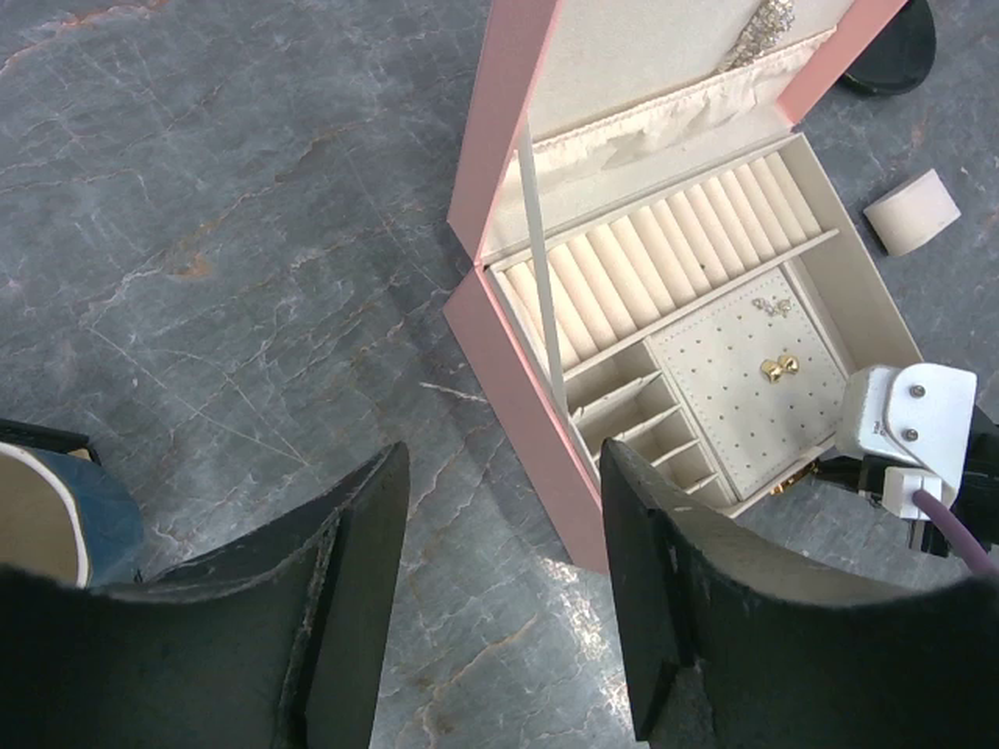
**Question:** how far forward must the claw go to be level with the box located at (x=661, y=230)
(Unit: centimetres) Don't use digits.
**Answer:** twenty centimetres

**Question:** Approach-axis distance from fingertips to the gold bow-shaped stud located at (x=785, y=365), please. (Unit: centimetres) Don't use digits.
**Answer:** fourteen centimetres

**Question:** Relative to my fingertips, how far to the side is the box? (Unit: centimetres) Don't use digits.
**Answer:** right: nine centimetres

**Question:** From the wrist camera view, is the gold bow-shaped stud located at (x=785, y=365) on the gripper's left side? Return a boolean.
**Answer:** false

